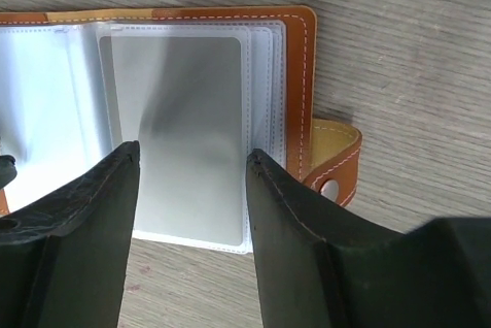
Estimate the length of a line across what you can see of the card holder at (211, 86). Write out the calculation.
Physical size ≈ 15.2 cm
Opposite edges: (0, 134), (353, 127)
Size in the image = √((353 − 0)² + (134 − 127)²) = 353 px
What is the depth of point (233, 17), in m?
0.142
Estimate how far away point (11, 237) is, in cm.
6.4
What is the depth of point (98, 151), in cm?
17.1
